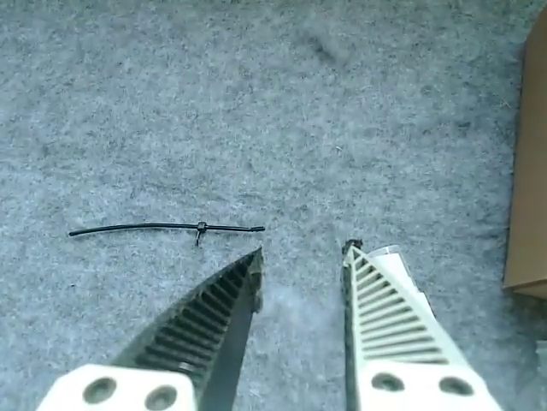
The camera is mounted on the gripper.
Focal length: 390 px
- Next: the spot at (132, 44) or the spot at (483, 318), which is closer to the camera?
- the spot at (483, 318)
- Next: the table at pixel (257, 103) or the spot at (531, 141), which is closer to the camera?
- the spot at (531, 141)
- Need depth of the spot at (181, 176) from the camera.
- 8.8 in
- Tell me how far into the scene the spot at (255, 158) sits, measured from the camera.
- 8.7 in
